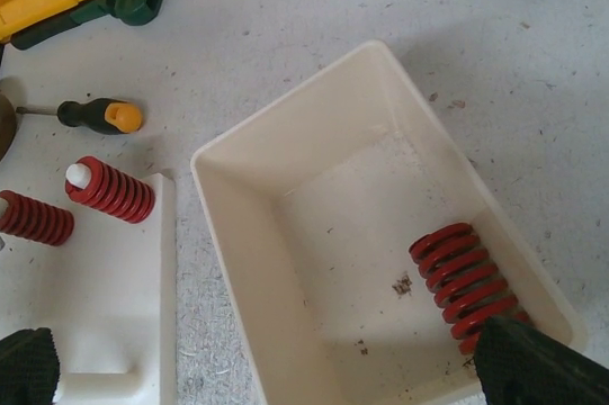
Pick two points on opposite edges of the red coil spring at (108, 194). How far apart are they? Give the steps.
Physical size ~ 2.7 cm
Opposite edges: (101, 210), (120, 172)
Size in the image = sqrt((120 - 101)**2 + (210 - 172)**2) = 42 px
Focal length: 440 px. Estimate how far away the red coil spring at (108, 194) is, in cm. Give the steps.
Depth = focal length * physical size / size in the image = 440 * 2.7 / 42 = 28.3 cm
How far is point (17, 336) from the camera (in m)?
0.084
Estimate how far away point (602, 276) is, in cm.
18.4
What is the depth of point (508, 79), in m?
0.231
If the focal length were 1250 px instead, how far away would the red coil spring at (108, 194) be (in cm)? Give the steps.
Depth = focal length * physical size / size in the image = 1250 * 2.7 / 42 = 80.4 cm
